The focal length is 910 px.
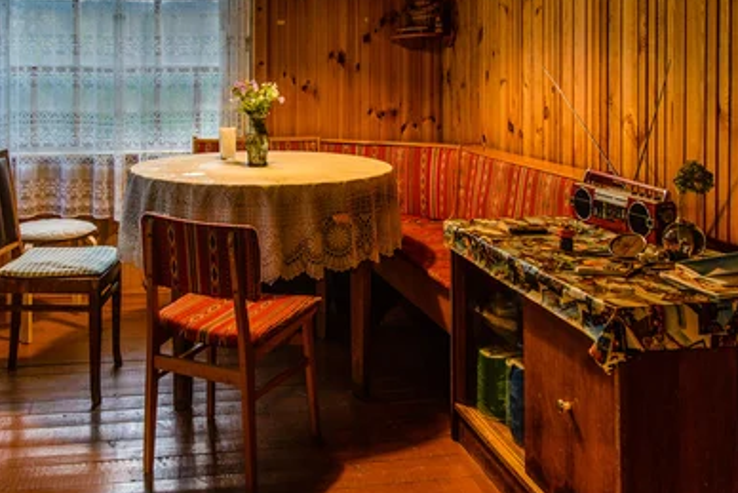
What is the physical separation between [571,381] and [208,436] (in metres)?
1.38

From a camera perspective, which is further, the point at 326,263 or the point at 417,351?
the point at 417,351

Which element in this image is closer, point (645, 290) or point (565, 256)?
point (645, 290)

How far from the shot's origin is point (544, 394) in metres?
2.30

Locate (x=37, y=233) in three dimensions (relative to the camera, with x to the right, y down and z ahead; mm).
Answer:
(-1519, -61, 4084)

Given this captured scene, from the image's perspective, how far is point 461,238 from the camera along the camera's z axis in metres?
2.76

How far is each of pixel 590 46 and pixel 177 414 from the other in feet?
6.61

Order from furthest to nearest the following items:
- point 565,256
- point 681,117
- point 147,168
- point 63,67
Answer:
point 63,67
point 147,168
point 681,117
point 565,256

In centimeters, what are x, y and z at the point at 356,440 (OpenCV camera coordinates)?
(-4, 65, 305)

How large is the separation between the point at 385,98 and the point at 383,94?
0.08ft

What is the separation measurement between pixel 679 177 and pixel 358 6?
316 cm

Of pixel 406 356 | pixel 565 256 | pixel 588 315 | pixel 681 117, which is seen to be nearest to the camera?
pixel 588 315

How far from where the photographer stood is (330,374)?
377 cm

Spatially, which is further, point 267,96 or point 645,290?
point 267,96

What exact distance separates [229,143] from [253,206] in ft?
2.44

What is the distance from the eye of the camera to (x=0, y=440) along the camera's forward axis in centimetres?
295

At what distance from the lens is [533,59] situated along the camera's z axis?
3.98 meters

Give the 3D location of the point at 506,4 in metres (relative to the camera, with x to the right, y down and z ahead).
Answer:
(0.63, -1.12, 4.27)

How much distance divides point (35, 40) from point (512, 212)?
2.76 metres

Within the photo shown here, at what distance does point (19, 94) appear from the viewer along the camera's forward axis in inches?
187

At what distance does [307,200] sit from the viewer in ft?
9.97

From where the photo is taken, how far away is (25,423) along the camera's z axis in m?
3.11

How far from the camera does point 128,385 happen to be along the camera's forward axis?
355cm
